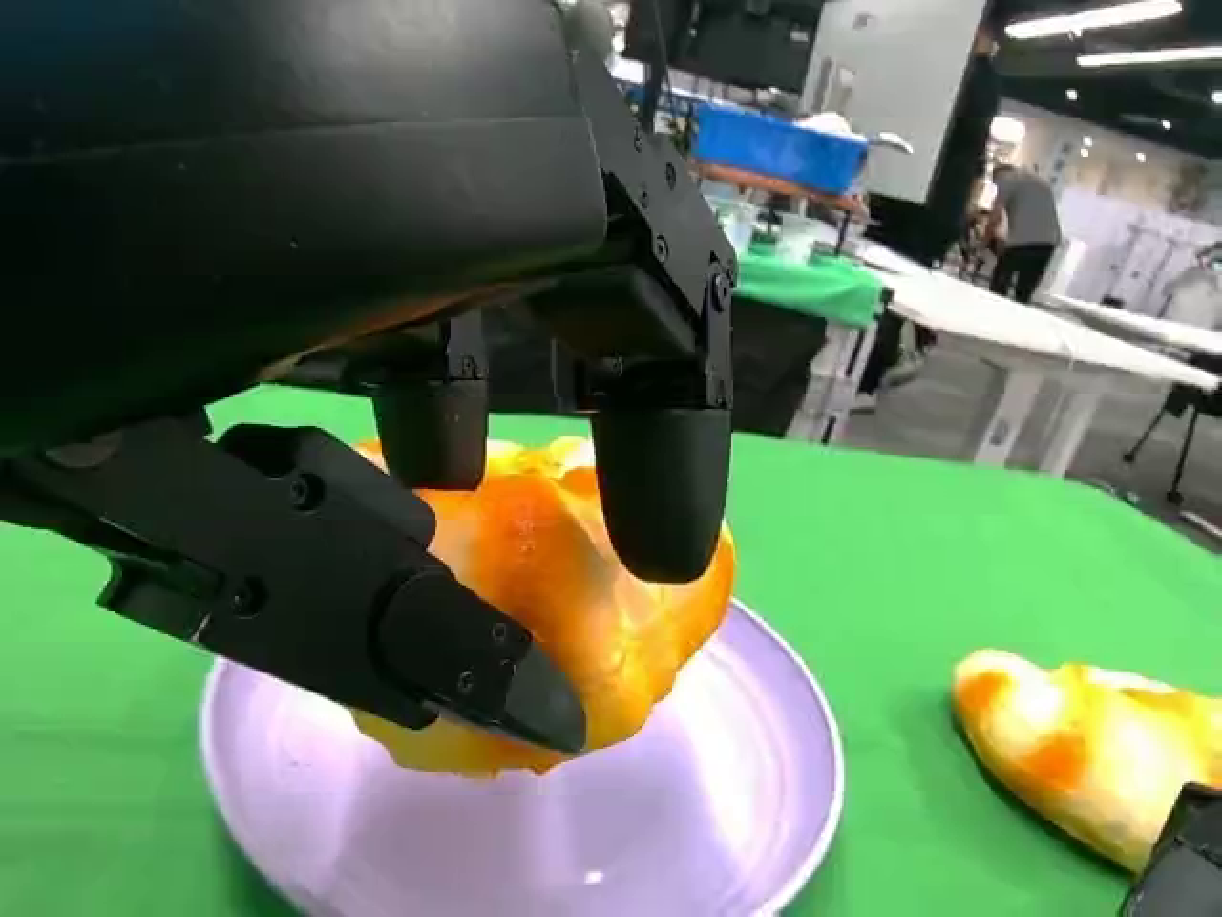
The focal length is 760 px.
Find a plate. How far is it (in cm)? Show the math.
Position in the image: (707, 816)
Opposite edges: (223, 818), (840, 747)
Size in the image = √((840 - 223)² + (818 - 747)²) = 621 px
Physical size ≈ 17.3 cm
Distance = focal length × physical size / size in the image = 760 × 17.3 / 621 = 21.2 cm
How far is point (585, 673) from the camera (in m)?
0.137
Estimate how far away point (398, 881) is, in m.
0.192
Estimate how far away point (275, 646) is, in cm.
8.5
